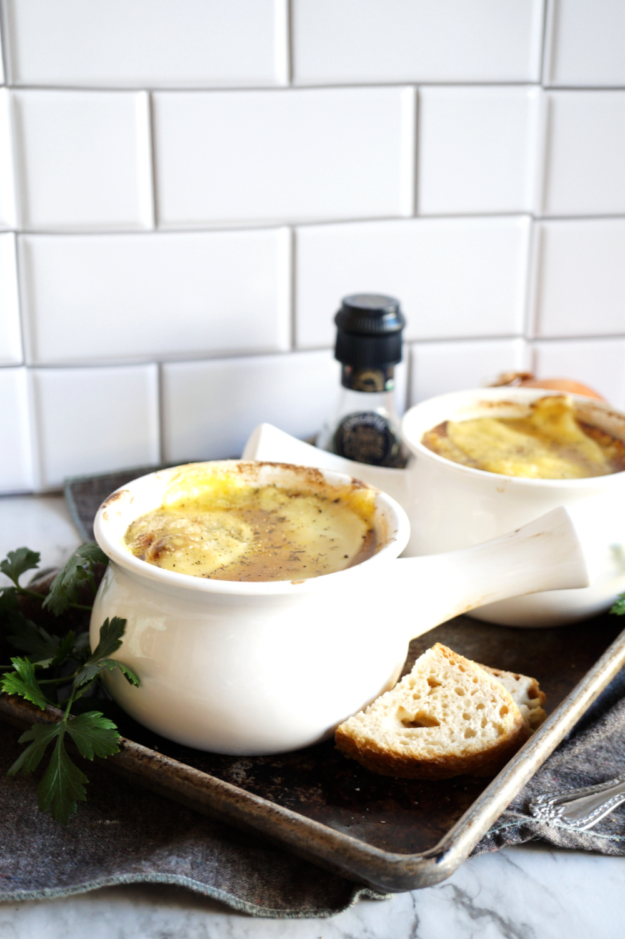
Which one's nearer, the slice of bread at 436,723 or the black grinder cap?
The slice of bread.

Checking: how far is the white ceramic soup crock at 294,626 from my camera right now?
48.6 cm.

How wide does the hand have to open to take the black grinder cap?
3.7 cm.

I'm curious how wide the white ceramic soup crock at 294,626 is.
10.3 cm.

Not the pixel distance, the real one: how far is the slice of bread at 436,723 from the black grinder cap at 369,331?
23.3 cm.

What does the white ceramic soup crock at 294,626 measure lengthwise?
18.4 cm.

